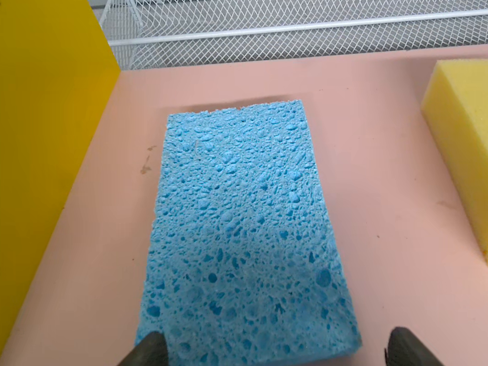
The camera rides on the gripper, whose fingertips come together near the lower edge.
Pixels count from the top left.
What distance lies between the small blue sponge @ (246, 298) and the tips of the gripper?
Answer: 2.0 centimetres
